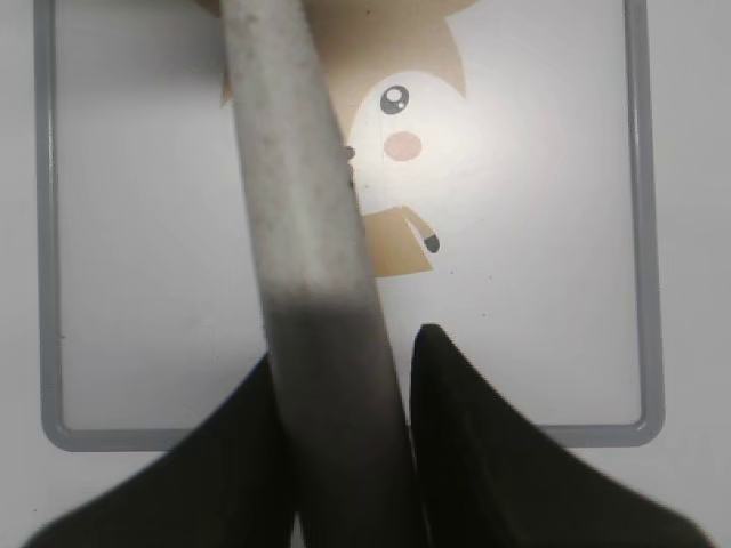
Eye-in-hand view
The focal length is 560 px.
What is the depth value of the grey blade located at <307, 251>? Answer in meters. Number only. 0.085
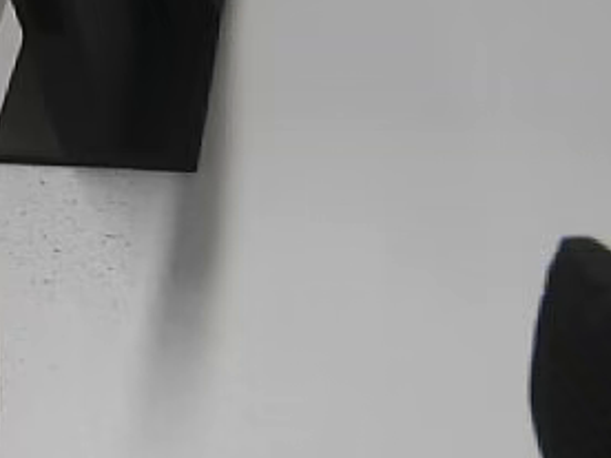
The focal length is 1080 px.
What is the depth value of point <317, 169>? Answer in meters. Number only. 0.396
